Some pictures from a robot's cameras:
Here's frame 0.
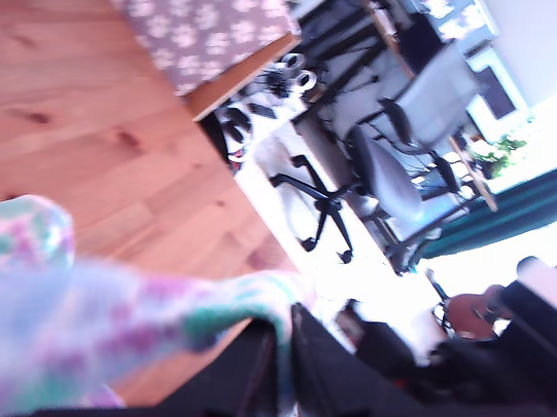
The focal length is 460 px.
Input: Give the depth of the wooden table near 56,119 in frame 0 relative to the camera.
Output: From where the picture was taken, the wooden table near 56,119 in frame 0 is about 0.492 meters away.
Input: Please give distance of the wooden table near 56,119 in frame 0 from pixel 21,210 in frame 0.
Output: The actual distance between the wooden table near 56,119 in frame 0 and pixel 21,210 in frame 0 is close to 0.158 meters.
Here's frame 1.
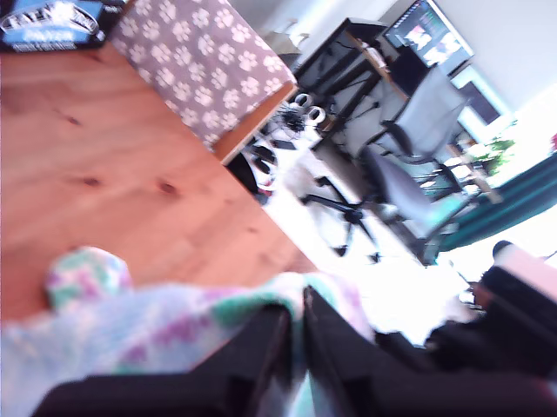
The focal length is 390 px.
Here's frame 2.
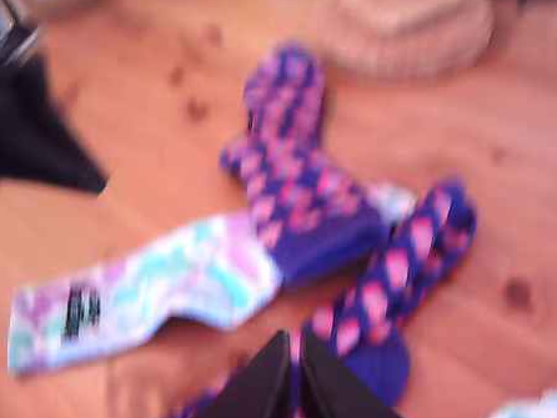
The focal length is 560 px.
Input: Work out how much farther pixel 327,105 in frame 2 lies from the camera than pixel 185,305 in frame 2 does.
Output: Subtracting the depth of pixel 185,305 in frame 2 from that of pixel 327,105 in frame 2 gives 0.182 meters.
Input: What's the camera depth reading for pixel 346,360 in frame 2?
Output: Looking through the camera, pixel 346,360 in frame 2 is about 0.334 meters away.
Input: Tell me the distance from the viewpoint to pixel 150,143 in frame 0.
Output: In camera coordinates, pixel 150,143 in frame 0 has a depth of 0.592 meters.
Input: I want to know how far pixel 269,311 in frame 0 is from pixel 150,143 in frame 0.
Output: A string stretched from pixel 269,311 in frame 0 to pixel 150,143 in frame 0 would measure 0.516 meters.
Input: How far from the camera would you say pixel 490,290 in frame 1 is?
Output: The distance from the camera to pixel 490,290 in frame 1 is 0.207 meters.
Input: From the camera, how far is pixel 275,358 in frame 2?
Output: From where the picture was taken, pixel 275,358 in frame 2 is about 0.112 meters away.
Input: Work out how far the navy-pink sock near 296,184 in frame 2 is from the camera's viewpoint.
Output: The navy-pink sock near 296,184 in frame 2 lies at roughly 0.406 meters from the camera.
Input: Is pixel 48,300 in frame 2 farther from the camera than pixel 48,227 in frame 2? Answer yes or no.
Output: No
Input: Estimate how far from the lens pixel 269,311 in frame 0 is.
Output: The camera sees pixel 269,311 in frame 0 at a depth of 0.114 meters.
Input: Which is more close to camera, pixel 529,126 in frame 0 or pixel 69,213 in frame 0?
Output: Pixel 529,126 in frame 0 and pixel 69,213 in frame 0 differ in depth, and the closer of them is pixel 69,213 in frame 0.
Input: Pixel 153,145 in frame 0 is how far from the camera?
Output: The range from the camera to pixel 153,145 in frame 0 is 0.595 meters.
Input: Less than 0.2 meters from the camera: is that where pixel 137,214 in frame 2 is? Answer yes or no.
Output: No
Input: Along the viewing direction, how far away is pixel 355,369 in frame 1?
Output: The depth of pixel 355,369 in frame 1 is 0.080 meters.
